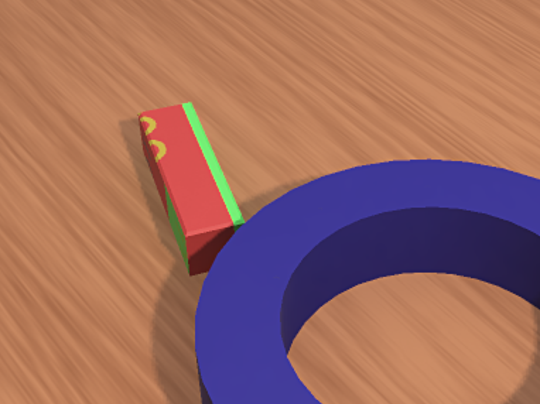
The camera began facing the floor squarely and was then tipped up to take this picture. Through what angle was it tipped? 49°
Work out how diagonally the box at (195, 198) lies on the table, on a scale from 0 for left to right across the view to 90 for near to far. 73°
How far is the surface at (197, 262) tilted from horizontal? 90°
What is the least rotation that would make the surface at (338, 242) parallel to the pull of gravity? 0°
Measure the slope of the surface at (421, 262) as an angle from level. 90°
